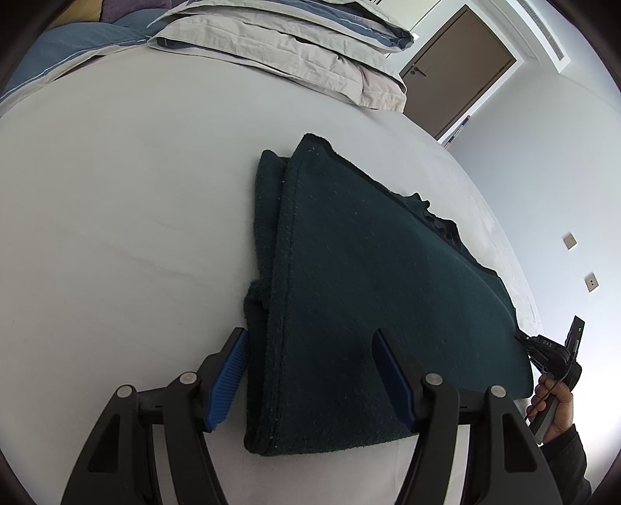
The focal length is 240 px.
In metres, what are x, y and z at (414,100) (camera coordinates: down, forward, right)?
(-2.446, 2.586, 1.510)

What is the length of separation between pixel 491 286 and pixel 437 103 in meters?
3.53

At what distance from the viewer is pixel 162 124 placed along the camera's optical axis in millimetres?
182

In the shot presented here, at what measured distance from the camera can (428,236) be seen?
0.905 ft

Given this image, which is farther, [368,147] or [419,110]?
[419,110]

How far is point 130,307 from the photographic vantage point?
10.0 centimetres

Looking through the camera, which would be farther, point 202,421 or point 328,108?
point 328,108

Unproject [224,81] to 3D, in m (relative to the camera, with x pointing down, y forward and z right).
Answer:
(-0.330, 0.304, -0.154)

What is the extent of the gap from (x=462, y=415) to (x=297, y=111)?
44.0cm

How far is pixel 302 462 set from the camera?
0.10 metres

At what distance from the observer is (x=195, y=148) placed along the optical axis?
186 millimetres

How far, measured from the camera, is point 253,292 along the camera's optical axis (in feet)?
0.46

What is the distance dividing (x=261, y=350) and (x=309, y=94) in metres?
0.56

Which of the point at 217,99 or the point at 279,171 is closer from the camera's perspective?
the point at 279,171

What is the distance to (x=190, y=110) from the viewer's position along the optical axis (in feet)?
0.71

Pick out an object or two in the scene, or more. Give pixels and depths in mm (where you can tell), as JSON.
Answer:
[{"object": "white bed sheet", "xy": [117, 194], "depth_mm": 124}, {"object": "brown door", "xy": [458, 70]}, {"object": "dark teal fleece garment", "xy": [349, 280], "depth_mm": 166}]

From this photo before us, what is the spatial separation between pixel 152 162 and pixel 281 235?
132 millimetres

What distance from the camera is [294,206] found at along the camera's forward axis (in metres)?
0.18
